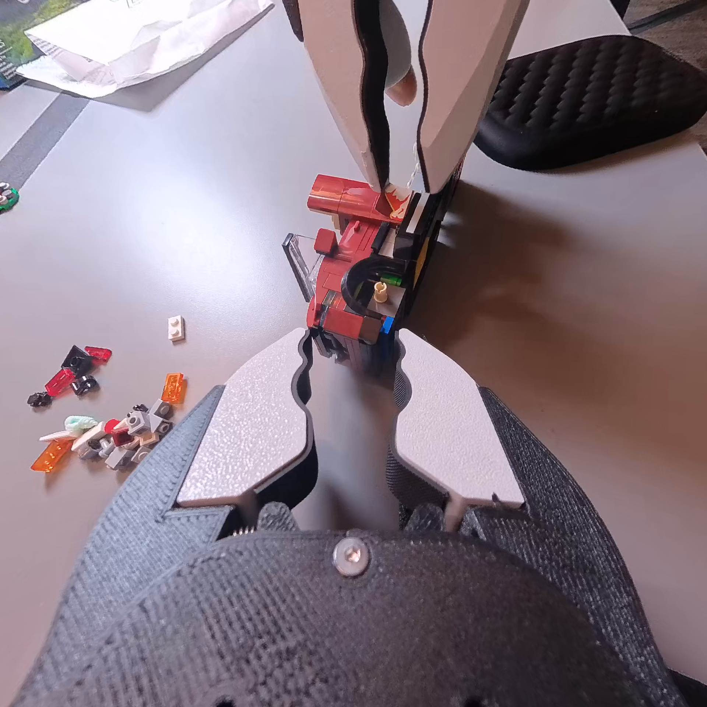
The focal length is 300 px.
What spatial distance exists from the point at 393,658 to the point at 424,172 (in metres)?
0.14

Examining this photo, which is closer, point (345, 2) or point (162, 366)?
point (345, 2)

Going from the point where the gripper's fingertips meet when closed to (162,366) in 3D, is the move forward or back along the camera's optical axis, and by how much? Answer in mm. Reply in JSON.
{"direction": "forward", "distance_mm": 36}

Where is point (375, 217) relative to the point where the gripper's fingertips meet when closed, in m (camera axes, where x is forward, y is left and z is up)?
(-0.009, -0.011, 0.053)

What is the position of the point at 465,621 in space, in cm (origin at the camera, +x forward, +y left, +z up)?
(4.3, -1.6, -3.9)

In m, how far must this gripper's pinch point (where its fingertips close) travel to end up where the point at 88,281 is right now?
0.21

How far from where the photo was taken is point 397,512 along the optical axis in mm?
138

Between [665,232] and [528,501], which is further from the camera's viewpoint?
[665,232]

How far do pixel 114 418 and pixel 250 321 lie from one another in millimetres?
93

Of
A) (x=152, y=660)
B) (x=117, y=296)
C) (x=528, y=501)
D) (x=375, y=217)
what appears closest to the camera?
(x=152, y=660)

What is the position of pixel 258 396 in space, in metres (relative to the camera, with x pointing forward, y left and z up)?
(0.089, 0.028, -0.013)

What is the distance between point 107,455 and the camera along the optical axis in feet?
0.51

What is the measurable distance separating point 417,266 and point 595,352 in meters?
0.11

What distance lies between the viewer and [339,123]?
12.0 centimetres

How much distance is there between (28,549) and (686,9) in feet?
11.24

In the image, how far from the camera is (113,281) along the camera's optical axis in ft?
0.70

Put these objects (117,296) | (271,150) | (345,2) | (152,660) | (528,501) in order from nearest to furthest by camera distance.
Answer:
(152,660) → (528,501) → (345,2) → (117,296) → (271,150)

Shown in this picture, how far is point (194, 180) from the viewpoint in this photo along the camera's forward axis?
0.836 feet

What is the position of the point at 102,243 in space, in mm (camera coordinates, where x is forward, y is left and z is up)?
(230, 195, 86)

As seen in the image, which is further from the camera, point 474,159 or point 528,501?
point 474,159

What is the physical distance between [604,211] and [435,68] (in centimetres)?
18.6

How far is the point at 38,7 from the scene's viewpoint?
350 mm

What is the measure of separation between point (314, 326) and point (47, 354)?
7.47 inches

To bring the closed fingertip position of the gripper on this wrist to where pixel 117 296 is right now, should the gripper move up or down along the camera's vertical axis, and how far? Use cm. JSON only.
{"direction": "up", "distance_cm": 3.1}

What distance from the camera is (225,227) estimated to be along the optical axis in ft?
0.75

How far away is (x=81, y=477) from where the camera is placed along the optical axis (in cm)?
15.5

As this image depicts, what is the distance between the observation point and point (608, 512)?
0.13m
